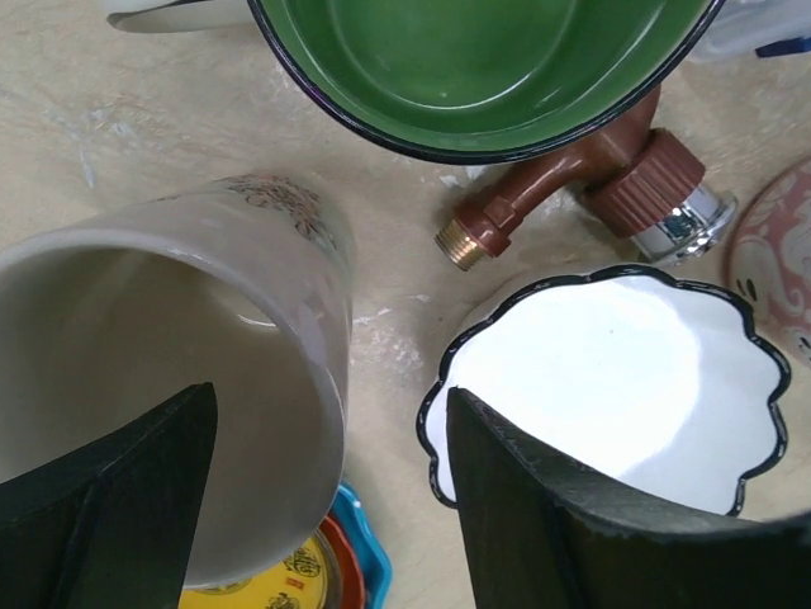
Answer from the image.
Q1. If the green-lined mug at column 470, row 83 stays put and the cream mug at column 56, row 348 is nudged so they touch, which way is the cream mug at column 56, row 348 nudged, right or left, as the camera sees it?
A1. right

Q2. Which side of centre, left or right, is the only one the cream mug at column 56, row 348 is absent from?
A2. right

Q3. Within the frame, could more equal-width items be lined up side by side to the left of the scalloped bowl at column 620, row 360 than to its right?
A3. yes

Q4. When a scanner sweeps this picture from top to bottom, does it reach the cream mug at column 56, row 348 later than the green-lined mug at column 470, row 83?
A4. yes

